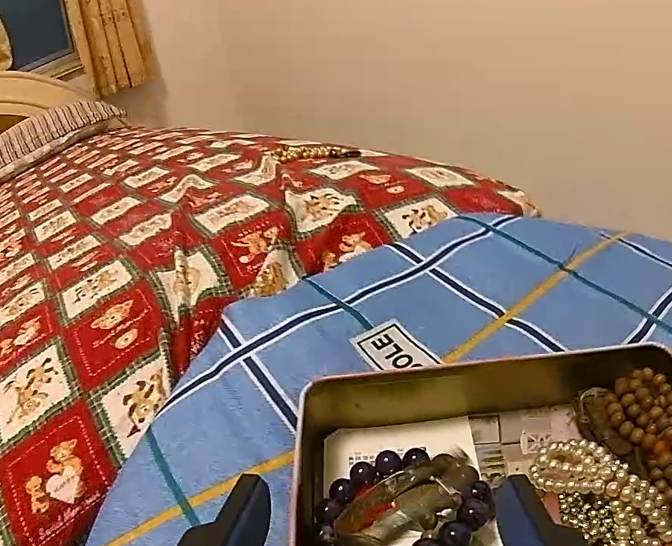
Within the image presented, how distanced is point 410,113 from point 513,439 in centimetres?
149.7

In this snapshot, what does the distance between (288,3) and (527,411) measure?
1922mm

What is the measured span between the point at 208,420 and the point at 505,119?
1.32m

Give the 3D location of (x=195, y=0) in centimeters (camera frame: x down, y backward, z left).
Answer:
(-136.7, -195.5, 70.5)

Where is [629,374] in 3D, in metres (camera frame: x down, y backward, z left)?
(0.049, -0.214, -0.159)

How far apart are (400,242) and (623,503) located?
10.41 inches

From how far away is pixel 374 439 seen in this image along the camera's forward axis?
9.20 inches

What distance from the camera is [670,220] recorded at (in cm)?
103.6

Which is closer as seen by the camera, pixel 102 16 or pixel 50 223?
pixel 50 223

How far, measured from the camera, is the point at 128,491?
220 mm

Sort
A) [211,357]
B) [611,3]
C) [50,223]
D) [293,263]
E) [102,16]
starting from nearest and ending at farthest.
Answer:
[211,357] < [293,263] < [50,223] < [611,3] < [102,16]

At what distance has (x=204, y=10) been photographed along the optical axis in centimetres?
200.8

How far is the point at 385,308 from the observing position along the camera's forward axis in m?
0.31

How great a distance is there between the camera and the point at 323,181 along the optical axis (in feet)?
1.83

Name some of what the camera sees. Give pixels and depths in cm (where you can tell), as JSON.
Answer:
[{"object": "shallow rectangular metal tin", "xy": [491, 371], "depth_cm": 21.7}, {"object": "blue checked towel", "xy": [567, 288], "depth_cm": 31.1}, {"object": "red bear-patterned quilt", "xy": [33, 333], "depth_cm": 38.3}, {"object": "mottled brown-and-red bangle", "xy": [406, 500]}, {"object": "small gold-coloured strand", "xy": [299, 152]}]

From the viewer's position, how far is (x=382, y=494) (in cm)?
18.5

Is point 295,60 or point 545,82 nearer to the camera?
point 545,82

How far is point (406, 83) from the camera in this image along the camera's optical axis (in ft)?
4.96
